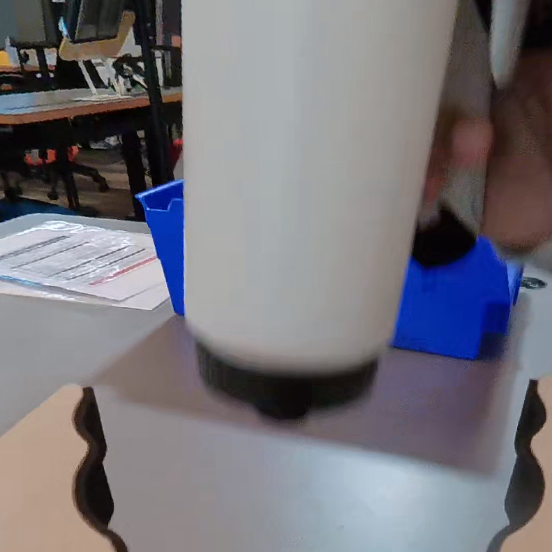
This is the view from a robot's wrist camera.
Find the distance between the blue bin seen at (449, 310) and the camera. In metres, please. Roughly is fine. Roughly 0.40 meters.
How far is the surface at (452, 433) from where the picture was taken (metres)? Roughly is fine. Roughly 0.33 meters.
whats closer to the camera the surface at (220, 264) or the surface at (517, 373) The surface at (220, 264).
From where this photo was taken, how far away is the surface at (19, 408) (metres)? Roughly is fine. Roughly 0.38 meters.
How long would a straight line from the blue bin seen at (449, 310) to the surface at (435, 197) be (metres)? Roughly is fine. Roughly 0.20 meters.
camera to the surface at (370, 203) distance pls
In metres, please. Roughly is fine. Roughly 0.16 meters.
